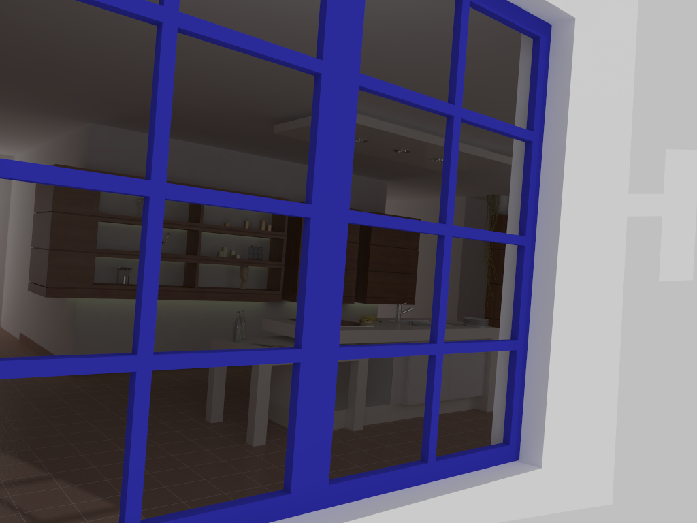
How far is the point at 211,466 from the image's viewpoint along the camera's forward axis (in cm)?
372

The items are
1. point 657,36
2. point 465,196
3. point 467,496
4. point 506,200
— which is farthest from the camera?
point 465,196

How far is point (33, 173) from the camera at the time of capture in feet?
3.38

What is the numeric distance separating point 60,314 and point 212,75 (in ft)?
11.9

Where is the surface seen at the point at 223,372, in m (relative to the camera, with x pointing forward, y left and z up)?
(4.71, 0.97, -0.87)

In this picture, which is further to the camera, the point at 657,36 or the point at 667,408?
the point at 667,408

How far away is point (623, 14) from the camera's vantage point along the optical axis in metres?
2.10

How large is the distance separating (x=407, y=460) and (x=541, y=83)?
2902mm

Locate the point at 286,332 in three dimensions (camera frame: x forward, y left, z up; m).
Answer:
(4.78, 0.49, -0.56)

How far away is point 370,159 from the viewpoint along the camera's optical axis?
679 centimetres

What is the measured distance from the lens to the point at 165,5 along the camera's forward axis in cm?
116

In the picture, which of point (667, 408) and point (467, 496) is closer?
point (467, 496)

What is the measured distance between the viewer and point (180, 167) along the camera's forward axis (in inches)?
258

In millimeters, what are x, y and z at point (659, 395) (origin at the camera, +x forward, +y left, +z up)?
(2423, -1247, -537)

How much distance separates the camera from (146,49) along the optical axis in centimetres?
362

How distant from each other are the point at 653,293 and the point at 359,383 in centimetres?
277

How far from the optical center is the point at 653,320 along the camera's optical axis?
2.36m

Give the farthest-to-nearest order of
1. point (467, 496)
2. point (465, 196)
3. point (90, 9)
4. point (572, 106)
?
point (465, 196) → point (90, 9) → point (572, 106) → point (467, 496)

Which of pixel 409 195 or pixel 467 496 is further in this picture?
pixel 409 195

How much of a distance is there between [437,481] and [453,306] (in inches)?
316

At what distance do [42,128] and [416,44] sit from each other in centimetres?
486

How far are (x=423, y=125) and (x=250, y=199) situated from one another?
3.94 meters

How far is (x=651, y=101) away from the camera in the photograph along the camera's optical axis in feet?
7.43
